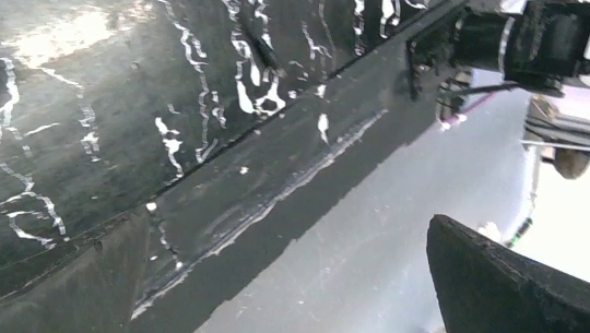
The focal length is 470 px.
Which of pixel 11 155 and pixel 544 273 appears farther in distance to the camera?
pixel 11 155

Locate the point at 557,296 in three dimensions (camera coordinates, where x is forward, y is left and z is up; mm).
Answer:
(81, -45, -23)

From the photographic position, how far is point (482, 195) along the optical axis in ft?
2.44

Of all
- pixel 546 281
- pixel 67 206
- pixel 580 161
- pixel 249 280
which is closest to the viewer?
pixel 546 281

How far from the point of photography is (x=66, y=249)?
107 mm

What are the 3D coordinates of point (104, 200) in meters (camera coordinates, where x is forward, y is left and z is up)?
(0.279, 0.113, -0.020)

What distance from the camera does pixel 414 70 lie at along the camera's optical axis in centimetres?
48.7

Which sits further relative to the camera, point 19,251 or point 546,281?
point 19,251

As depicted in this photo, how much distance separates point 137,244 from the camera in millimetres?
140

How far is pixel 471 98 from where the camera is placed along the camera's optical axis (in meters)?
0.60

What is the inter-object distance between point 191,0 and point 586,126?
2.327 feet

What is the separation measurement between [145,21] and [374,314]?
0.45 m

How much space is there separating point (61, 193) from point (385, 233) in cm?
37.0

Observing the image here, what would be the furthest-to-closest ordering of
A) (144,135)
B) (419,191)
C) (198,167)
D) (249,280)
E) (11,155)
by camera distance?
(419,191), (249,280), (198,167), (144,135), (11,155)

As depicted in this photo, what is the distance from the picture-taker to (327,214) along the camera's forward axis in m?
0.45

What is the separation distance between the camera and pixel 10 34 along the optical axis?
22.0cm

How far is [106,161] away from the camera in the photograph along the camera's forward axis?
27.3 cm

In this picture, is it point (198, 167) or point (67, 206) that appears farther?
point (198, 167)

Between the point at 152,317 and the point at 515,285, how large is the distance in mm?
289

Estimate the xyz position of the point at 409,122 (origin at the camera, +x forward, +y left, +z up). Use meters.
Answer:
(0.514, -0.124, 0.047)

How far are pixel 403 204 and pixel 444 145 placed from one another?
9.8 cm

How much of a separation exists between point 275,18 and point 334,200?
0.612ft

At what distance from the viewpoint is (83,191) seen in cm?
26.8
